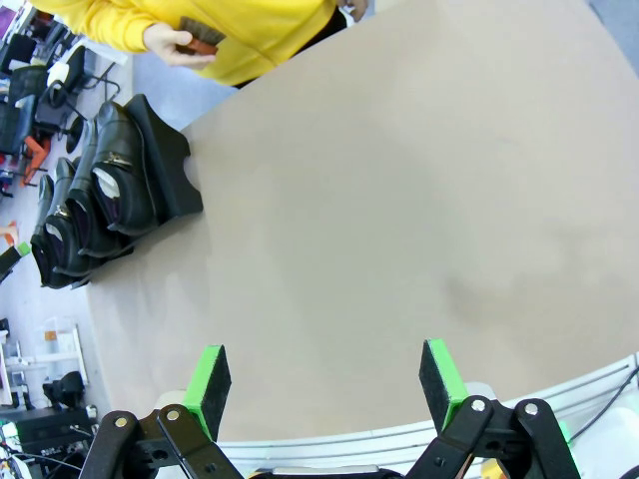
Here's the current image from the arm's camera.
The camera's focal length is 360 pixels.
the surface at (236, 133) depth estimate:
597 millimeters
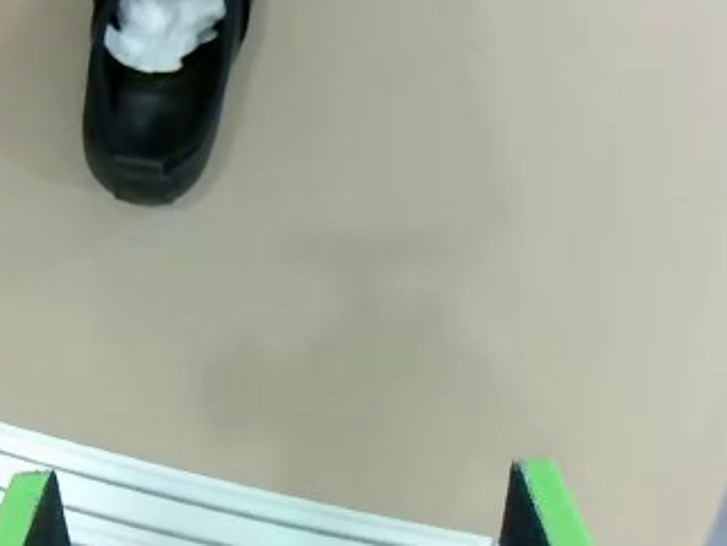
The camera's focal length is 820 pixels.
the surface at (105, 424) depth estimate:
471 millimeters
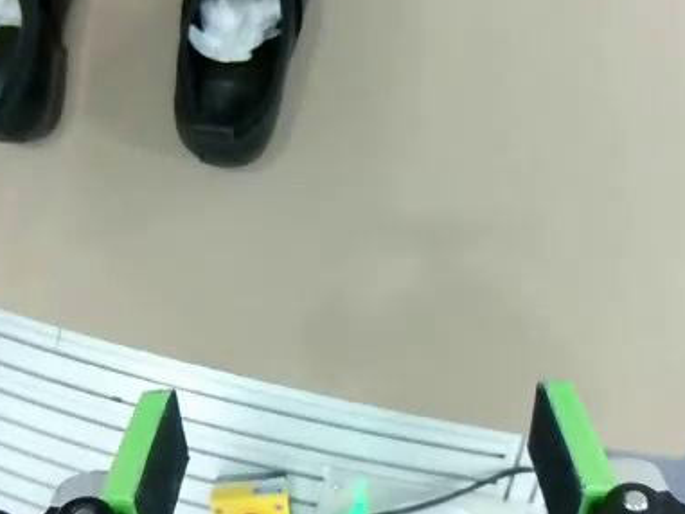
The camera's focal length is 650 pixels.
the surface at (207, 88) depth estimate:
401 millimeters
